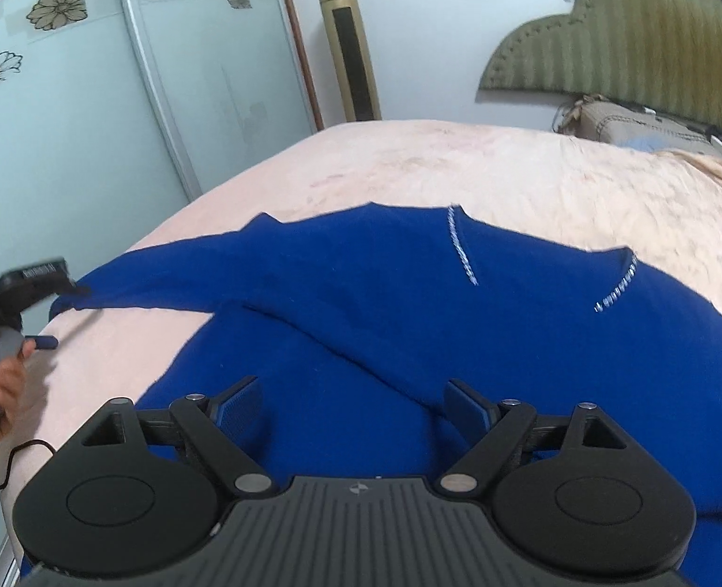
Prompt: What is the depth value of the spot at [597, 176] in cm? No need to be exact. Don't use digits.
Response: Thirty-eight centimetres.

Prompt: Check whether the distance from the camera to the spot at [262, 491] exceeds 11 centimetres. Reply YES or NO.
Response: NO.

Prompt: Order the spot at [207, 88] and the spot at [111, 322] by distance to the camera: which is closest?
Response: The spot at [111, 322].

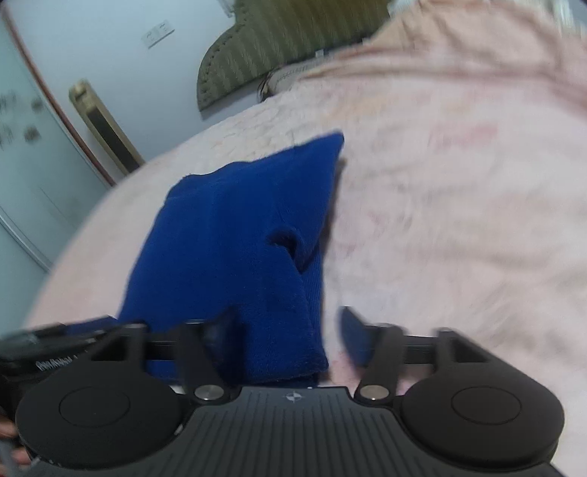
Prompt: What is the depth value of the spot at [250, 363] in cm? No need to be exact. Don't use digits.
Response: Thirteen centimetres.

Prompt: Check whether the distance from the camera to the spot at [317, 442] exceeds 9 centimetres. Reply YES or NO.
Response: NO.

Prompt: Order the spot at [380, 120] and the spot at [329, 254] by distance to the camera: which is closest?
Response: The spot at [329, 254].

